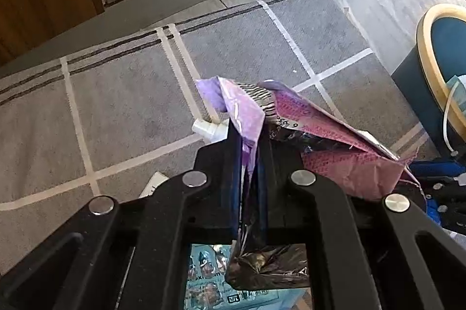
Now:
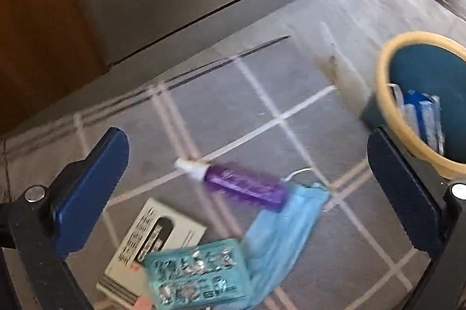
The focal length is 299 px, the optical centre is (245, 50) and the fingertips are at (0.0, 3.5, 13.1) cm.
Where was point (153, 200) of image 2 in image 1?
[160, 173]
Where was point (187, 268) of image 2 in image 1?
[206, 266]
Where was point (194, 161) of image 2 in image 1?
[215, 124]
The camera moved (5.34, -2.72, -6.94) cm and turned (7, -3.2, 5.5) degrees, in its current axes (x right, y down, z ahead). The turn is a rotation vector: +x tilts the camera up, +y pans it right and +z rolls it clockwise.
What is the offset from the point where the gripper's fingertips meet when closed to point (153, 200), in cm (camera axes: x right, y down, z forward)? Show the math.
Match in image 1: (160, 173)
Lens distortion: too large to triangulate
Estimated depth ≈ 28.4 cm
Right of the camera ≈ -10.0 cm
Down from the camera ≈ 16.3 cm
Offset = (right, down, depth) - fingertips = (-10.0, 16.3, 28.4) - (0.0, 3.5, 13.1) = (-10.0, 12.8, 15.3) cm
If I closed now, would that point be between the fingertips? no
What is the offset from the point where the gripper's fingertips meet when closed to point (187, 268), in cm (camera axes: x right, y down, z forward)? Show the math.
Match in image 1: (206, 266)
Lens distortion: too large to triangulate
Estimated depth ≈ 22.9 cm
Right of the camera ≈ -5.6 cm
Down from the camera ≈ 21.2 cm
Offset = (right, down, depth) - fingertips = (-5.6, 21.2, 22.9) - (0.0, 3.5, 13.1) = (-5.6, 17.7, 9.8) cm
If I closed now, would that point be between the fingertips? no
